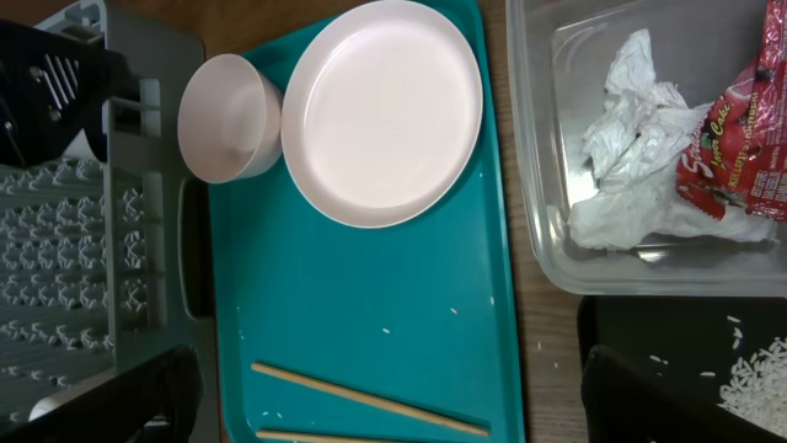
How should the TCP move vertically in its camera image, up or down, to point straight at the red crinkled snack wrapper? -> Up.
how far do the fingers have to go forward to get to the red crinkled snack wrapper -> 12.6 cm.
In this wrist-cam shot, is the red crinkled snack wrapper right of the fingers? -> Yes.
